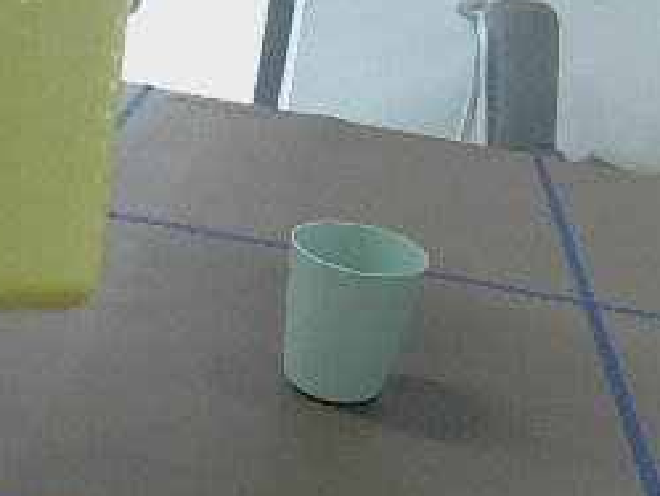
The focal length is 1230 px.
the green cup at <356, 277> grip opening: 6.7 centimeters
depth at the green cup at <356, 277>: 64.2 centimeters
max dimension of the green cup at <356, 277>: 10.1 centimeters
